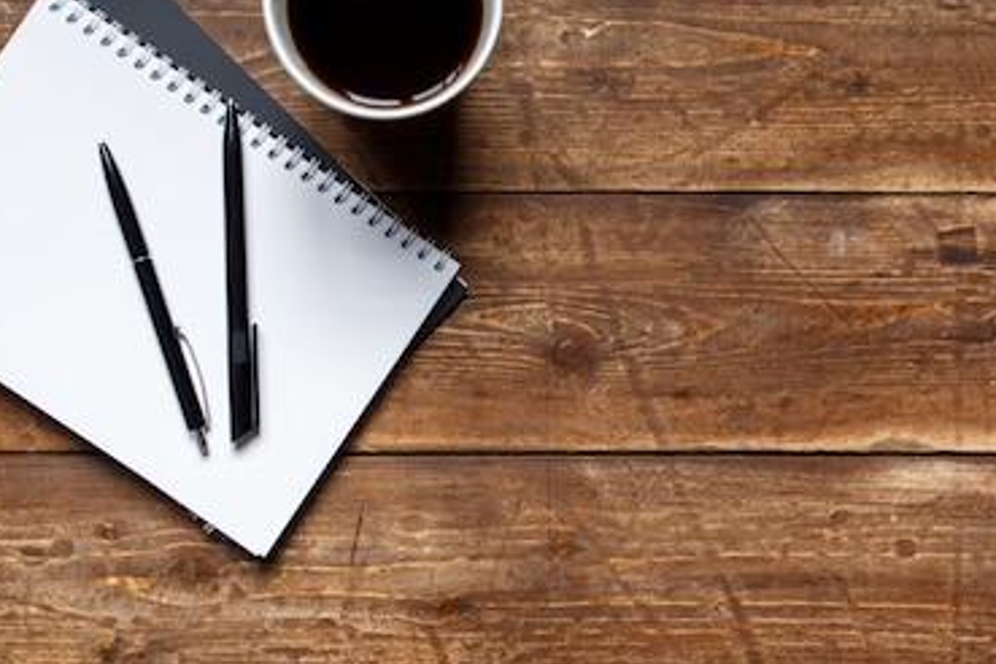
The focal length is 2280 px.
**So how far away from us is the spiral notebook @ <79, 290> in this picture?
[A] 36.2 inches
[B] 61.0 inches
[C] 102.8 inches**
A

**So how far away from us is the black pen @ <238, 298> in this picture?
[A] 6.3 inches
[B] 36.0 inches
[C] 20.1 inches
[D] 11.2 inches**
B

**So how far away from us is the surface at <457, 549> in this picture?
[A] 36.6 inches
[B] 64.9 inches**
A

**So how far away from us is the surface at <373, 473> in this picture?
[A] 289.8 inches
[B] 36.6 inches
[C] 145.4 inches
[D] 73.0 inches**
B

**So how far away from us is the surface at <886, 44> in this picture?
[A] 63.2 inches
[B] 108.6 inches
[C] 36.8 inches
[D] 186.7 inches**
C

